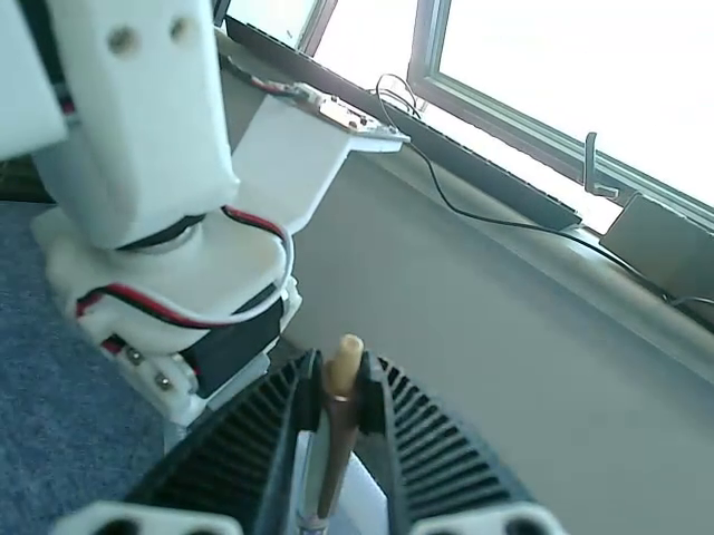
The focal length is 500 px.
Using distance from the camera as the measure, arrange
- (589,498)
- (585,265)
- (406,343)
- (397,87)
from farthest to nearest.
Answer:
(397,87) → (406,343) → (589,498) → (585,265)

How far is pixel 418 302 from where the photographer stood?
19.88 inches

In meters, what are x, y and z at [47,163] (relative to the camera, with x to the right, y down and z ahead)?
(-0.073, -0.024, 0.114)

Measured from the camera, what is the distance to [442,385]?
1.628 feet

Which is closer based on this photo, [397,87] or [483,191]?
[483,191]

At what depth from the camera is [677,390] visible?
0.38 metres

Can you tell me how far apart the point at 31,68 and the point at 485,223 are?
38.3 centimetres

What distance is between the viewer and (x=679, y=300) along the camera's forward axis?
37.3 centimetres

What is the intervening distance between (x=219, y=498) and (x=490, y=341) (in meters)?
0.41

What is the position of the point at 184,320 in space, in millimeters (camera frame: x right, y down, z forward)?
(-42, 12, 115)

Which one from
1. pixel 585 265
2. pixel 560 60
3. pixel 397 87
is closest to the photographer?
pixel 585 265

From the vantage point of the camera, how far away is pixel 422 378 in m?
0.51

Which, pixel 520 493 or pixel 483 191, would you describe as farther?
pixel 483 191

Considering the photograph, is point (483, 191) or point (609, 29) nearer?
point (483, 191)

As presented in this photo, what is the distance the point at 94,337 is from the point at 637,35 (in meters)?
0.82

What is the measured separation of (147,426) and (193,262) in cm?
33.2

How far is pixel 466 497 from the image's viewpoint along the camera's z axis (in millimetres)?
81

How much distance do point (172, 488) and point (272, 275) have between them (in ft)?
0.23

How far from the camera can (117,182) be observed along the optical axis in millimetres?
101

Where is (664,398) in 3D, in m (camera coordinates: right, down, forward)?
(0.227, 0.100, 0.387)

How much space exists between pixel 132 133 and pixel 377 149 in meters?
0.10

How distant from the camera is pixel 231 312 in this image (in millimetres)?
131

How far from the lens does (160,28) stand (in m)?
0.09
